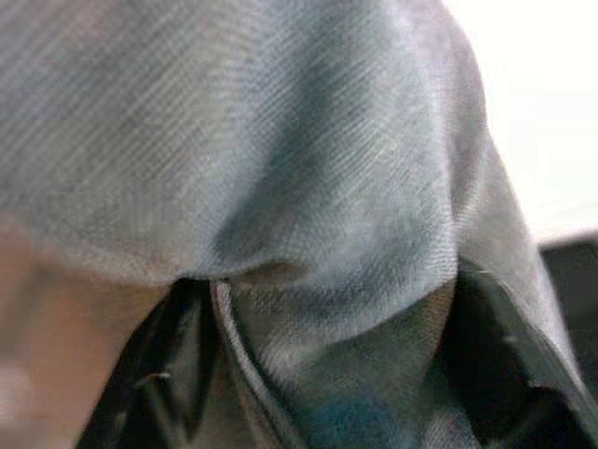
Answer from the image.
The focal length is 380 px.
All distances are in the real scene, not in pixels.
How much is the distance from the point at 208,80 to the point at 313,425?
approximately 2.7 inches

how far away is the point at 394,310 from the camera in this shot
approximately 3.1 inches

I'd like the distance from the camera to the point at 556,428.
approximately 2.5 inches

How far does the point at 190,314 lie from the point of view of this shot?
approximately 3.1 inches

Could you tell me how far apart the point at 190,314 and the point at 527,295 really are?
approximately 3.4 inches

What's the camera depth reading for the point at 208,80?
approximately 2.2 inches

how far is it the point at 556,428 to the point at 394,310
approximately 1.3 inches

